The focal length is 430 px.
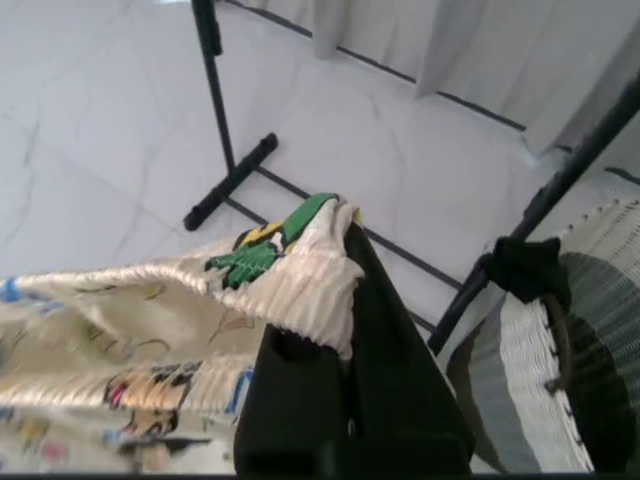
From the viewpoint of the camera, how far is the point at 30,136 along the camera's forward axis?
52.80 inches

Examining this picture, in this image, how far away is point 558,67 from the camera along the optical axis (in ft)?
4.136

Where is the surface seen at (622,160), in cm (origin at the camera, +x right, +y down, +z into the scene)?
(86.0, -22.7, 128.8)

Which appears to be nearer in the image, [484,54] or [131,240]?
[131,240]

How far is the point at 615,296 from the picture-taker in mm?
884

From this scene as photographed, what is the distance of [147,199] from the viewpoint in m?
1.245

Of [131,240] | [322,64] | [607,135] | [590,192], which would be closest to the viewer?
[607,135]

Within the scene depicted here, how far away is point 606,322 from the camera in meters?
0.923

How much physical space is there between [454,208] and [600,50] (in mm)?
532

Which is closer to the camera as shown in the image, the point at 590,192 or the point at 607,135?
the point at 607,135

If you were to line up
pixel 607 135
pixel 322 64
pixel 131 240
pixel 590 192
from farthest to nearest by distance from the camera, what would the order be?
pixel 322 64 > pixel 590 192 > pixel 131 240 > pixel 607 135

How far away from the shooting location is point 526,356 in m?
0.657

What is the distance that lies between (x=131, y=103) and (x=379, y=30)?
2.875 ft

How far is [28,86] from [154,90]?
0.455 metres

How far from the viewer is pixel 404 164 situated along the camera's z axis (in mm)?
1356

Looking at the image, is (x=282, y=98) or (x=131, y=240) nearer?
(x=131, y=240)

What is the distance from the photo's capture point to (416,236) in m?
1.231

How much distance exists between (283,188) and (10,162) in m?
0.874

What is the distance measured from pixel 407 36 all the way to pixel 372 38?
13.0cm

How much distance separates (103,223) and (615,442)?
130.9cm

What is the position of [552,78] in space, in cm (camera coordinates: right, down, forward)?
(66.6, -46.6, 128.4)

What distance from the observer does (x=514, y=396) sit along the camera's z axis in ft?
2.304

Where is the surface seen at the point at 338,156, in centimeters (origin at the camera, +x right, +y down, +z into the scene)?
(5.3, -26.0, 136.1)
